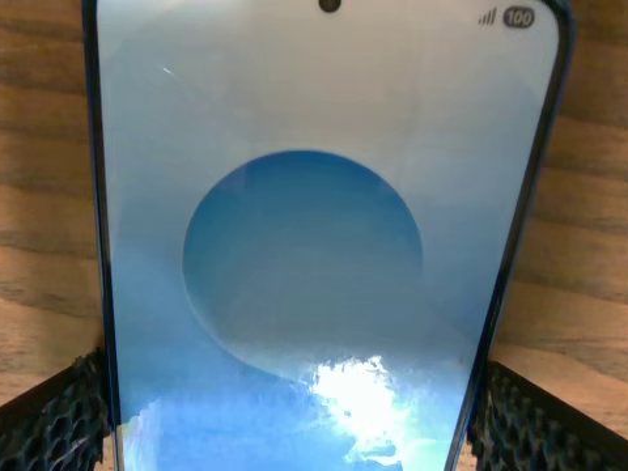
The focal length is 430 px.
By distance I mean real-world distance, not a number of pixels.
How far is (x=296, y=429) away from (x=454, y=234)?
0.171 ft

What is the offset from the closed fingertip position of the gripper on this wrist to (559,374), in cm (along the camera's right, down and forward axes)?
(6.1, -0.3, 0.2)

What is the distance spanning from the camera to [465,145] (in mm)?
72

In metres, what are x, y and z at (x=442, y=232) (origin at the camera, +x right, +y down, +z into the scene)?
(0.023, -0.001, 0.077)

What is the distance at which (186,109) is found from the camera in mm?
67

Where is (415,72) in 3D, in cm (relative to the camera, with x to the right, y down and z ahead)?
(1.6, -2.5, 6.7)

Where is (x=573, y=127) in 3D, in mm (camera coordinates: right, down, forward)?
(47, -20, 79)

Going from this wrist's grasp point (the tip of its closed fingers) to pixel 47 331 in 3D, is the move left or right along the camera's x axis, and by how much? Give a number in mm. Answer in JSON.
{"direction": "left", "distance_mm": 52}

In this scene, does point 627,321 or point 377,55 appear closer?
point 377,55

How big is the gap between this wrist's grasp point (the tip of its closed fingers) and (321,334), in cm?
2.0

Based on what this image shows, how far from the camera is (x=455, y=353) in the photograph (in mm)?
86

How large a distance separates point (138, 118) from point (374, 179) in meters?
0.040

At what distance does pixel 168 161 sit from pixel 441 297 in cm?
5.5

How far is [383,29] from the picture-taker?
6.4 centimetres

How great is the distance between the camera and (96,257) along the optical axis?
0.084 metres

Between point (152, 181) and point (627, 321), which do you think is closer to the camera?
point (152, 181)

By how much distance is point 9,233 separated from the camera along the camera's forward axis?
8.1 centimetres

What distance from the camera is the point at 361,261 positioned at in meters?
0.078

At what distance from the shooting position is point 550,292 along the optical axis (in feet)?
0.295

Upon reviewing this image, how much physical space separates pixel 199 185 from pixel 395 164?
0.033 metres

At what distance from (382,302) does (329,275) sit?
12 mm

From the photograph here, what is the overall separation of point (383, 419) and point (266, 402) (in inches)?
0.99

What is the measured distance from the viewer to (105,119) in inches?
2.62

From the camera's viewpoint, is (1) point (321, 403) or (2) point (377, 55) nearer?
(2) point (377, 55)
